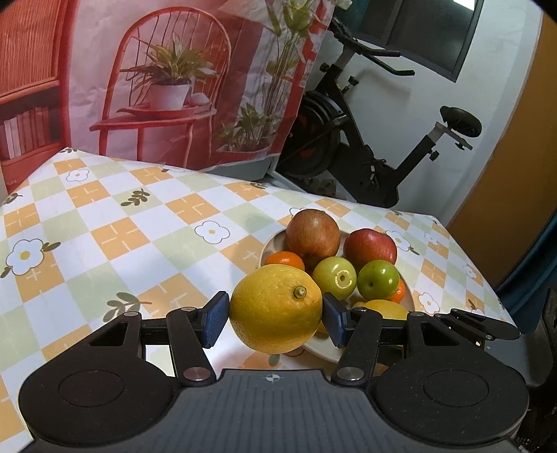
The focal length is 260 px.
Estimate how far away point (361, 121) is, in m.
1.350
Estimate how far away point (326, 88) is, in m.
1.149
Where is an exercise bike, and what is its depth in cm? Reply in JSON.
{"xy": [378, 181], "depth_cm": 118.4}
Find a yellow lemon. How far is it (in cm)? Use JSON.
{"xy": [274, 308], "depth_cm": 12.5}
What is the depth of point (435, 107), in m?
1.058
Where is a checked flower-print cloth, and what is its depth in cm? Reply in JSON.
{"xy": [115, 237], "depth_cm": 25.7}
